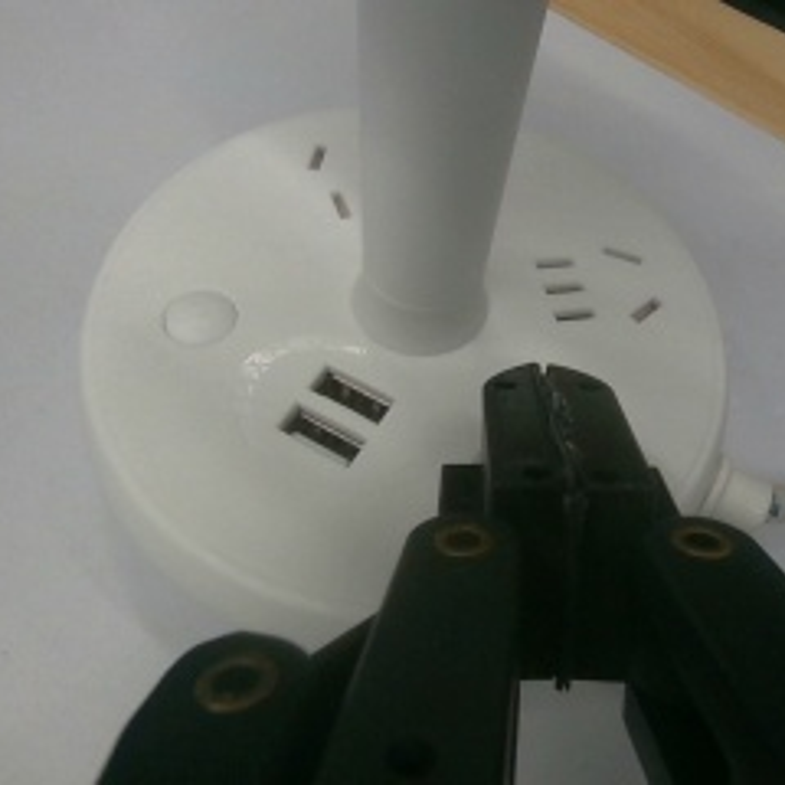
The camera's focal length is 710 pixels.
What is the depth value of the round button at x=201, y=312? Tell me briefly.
0.123 m, roughly.

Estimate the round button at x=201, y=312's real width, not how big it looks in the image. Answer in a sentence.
My estimate is 0.012 m.

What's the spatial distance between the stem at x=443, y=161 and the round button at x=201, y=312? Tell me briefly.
Estimated: 0.055 m.

